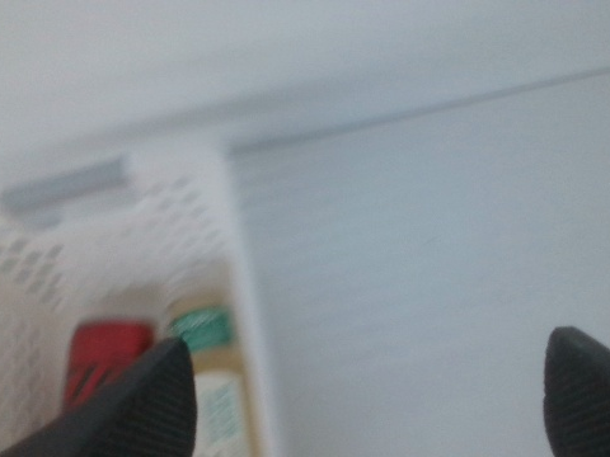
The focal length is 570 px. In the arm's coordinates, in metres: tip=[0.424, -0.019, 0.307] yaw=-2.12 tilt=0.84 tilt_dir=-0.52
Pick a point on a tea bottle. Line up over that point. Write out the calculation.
Tea bottle: pixel (216, 406)
Spot straight below the gripper: below the image
Offset right in the image ≈ -0.099 m
Offset up in the image ≈ 0.034 m
Image right, in the arm's axes = (cos(yaw), sin(yaw)) = (cos(-2.12), sin(-2.12)) = (-0.522, -0.853)
Image up, in the arm's axes = (-sin(yaw), cos(yaw)) = (0.853, -0.522)
Move = offset right * image right + offset up * image up = -0.099 * (-0.522, -0.853) + 0.034 * (0.853, -0.522) = (0.081, 0.067) m
New position = tip + move = (0.424, -0.019) + (0.081, 0.067) = (0.505, 0.048) m
Length of the move = sqrt(0.081^2 + 0.067^2) = 0.105 m
Already lined up (within 0.02 m)? 0.105 >= 0.02, so no
